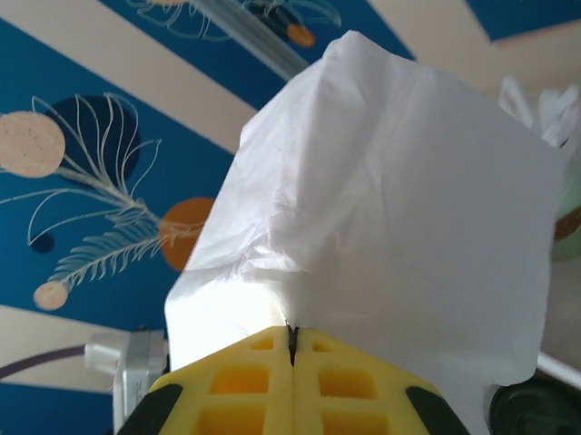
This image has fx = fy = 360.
**Let me know the depth of point column 80, row 214.
(A) 24.2 inches
(B) 59.5 inches
(C) 37.9 inches**
A

**Let me know the depth of point column 377, row 37.
(A) 23.7 inches
(B) 4.0 inches
(C) 7.2 inches
(D) 13.1 inches**
A

**Let me know the depth of point column 82, row 219.
(A) 24.3 inches
(B) 44.3 inches
(C) 7.3 inches
(D) 13.4 inches**
A

**Let me know the depth of point column 162, row 326.
(A) 28.6 inches
(B) 15.0 inches**
A

**Let me know the depth of point column 200, row 107.
(A) 27.5 inches
(B) 54.1 inches
(C) 14.0 inches
(D) 106.2 inches**
A

**Let me know the depth of point column 84, row 397.
(A) 26.0 inches
(B) 12.2 inches
(C) 17.8 inches**
A

**Depth to point column 501, row 81, please.
(A) 42.9 inches
(B) 22.5 inches**
B

